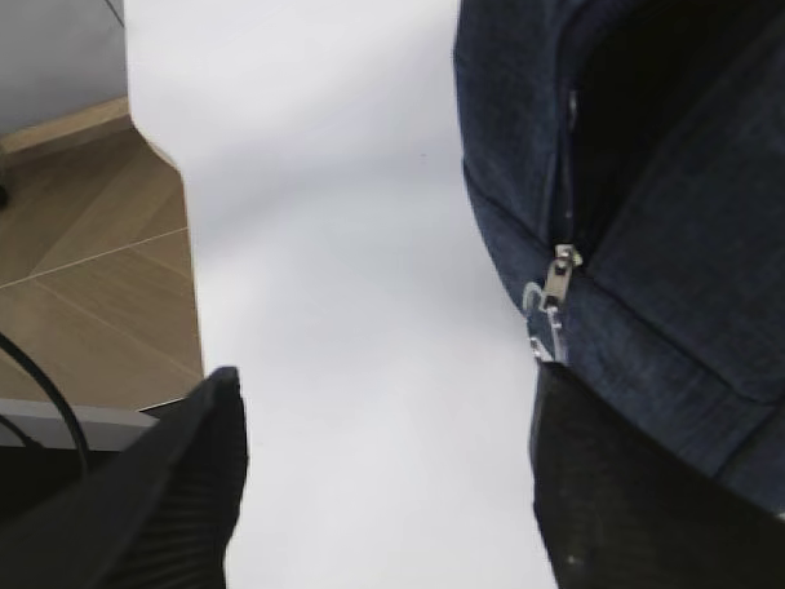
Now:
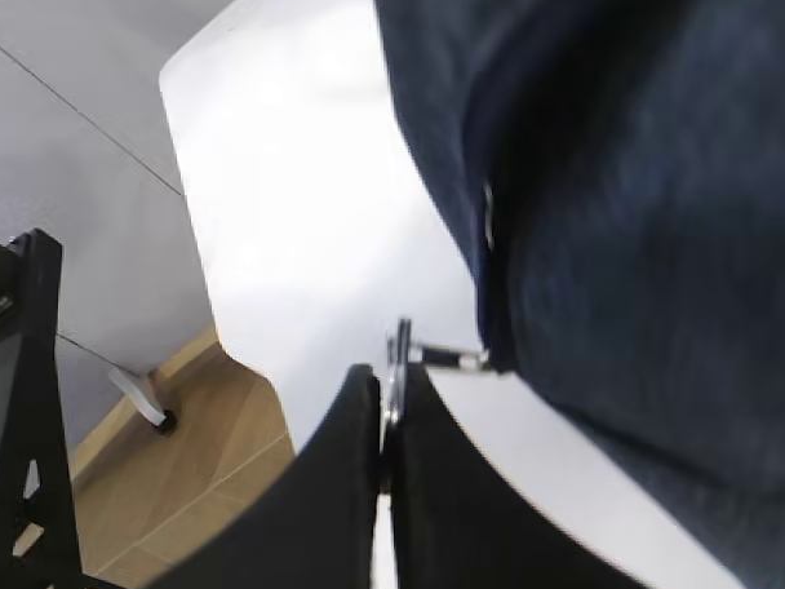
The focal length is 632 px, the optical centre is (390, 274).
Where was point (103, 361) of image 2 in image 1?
out of view
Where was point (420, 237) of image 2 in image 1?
[367, 81]
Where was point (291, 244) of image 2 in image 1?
[232, 44]
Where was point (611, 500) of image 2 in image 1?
[466, 336]
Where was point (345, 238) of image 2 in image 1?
[292, 57]
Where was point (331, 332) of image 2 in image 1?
[256, 140]
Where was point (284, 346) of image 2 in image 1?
[204, 139]
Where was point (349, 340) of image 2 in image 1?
[272, 152]
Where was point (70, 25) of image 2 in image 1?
out of view
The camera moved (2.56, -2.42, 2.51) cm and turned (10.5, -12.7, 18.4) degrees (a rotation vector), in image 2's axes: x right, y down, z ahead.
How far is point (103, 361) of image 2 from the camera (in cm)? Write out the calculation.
Match in image 1: out of view, so can't triangulate
Estimated depth ~ 152.9 cm
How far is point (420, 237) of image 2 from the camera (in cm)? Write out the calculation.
Match in image 1: (367, 81)
Lens distortion: small
Corrected for the turn = (367, 81) rotated by (-10.5, 12.7, -18.4) degrees = (464, 194)
Shift in x = 464 - 420 = 44 px
Pixels from centre = 464 - 390 = 74 px
Depth = (focal length * move right - pixels from centre * move ahead) / shift = (632 * 2.56 - 74 * 2.51) / 44 = (1617.92 - 185.74) / 44 = 1432.18 / 44 = 32.5 cm
